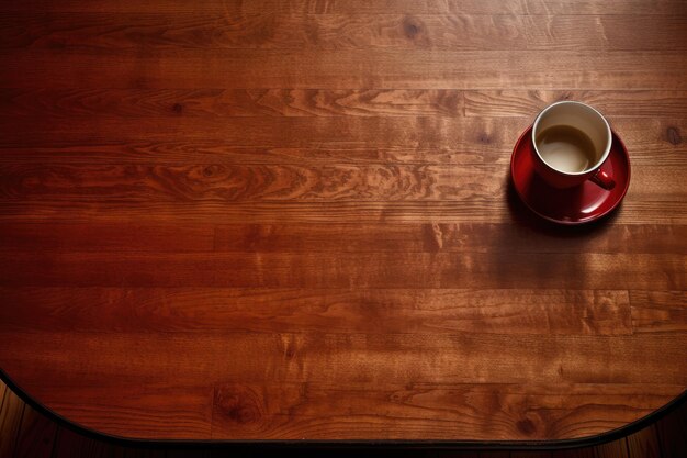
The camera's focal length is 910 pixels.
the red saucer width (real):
13.6 centimetres
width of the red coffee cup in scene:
9.2 centimetres
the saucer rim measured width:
14.2 centimetres
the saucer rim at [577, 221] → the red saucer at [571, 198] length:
2.9 centimetres
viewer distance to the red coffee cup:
105.7 centimetres
